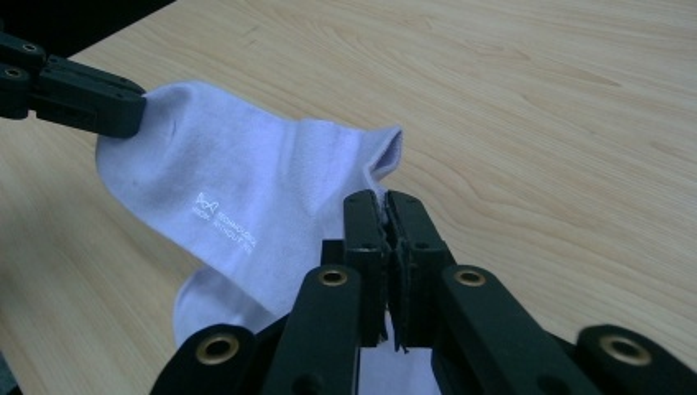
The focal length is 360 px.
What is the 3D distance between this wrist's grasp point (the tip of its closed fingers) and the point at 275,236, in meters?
0.051

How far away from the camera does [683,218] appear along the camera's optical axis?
208 mm

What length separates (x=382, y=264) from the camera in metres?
0.078

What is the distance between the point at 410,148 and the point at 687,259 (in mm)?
171

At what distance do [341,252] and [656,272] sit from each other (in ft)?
0.661

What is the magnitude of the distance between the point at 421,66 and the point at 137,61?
0.969 ft

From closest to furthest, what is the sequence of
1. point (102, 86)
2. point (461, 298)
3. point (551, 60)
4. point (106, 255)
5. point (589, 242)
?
1. point (461, 298)
2. point (102, 86)
3. point (589, 242)
4. point (106, 255)
5. point (551, 60)

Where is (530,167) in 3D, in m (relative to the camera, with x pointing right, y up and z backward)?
(0.124, 0.020, -0.242)

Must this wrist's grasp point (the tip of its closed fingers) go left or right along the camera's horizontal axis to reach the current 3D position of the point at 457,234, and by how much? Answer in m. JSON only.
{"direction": "right", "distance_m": 0.058}

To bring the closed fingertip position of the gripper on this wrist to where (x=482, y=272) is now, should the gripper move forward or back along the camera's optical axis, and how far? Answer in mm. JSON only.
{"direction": "back", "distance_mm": 41}

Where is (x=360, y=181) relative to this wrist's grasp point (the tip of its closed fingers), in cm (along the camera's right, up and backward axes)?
(-0.4, 1.2, -0.9)

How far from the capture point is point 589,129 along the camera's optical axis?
256 millimetres

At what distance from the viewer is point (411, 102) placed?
0.960 ft

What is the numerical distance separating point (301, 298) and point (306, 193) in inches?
2.97

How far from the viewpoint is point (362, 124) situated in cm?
28.4

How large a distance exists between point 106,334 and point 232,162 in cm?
12.9

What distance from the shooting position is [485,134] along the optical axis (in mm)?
264

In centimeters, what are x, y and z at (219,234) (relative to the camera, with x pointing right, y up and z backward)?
(-6.0, -1.8, -16.8)

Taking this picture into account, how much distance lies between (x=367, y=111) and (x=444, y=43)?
11.6 centimetres

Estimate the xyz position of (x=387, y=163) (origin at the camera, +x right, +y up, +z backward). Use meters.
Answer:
(0.014, 0.012, -0.132)

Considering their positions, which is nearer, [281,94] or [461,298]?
[461,298]

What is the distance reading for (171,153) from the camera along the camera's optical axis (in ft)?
0.561

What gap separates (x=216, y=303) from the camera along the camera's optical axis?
0.199 metres

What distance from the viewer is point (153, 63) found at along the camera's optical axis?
0.371 metres

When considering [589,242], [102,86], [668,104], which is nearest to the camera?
[102,86]

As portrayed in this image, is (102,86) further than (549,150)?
No

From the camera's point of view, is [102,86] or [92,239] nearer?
[102,86]
